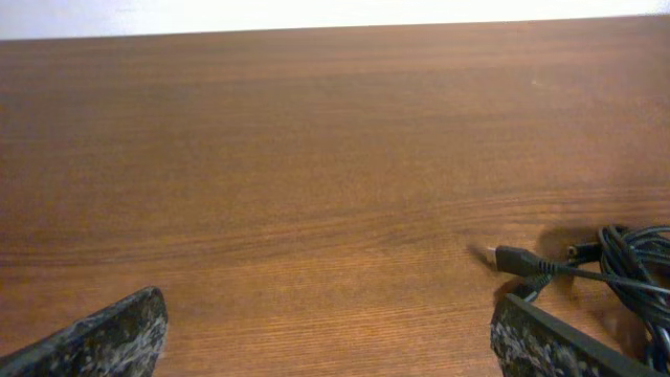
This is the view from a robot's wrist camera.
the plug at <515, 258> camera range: 10.2 inches
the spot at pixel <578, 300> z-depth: 10.4 inches
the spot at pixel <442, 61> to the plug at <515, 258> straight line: 13.3 inches
